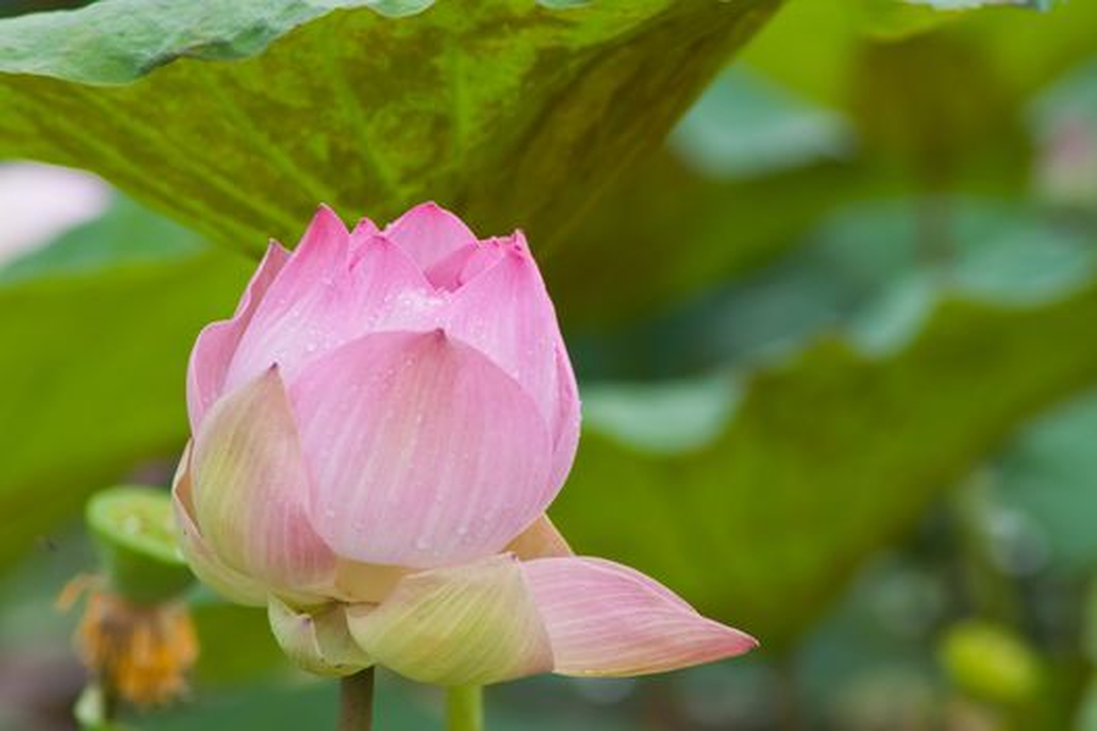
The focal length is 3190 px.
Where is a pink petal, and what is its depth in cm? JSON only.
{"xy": [418, 450], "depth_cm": 80.4}
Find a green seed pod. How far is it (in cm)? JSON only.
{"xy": [138, 544], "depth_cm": 107.5}
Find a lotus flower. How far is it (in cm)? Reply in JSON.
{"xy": [408, 466], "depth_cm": 80.4}
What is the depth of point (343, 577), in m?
0.825
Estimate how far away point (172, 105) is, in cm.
94.4
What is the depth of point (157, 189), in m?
0.988
